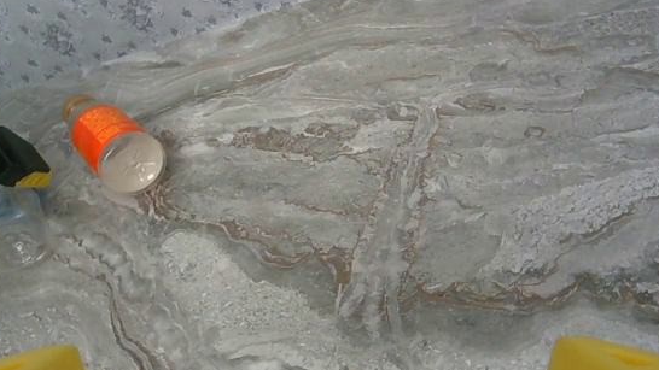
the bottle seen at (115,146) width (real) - 53 mm
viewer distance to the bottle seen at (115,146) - 392 mm
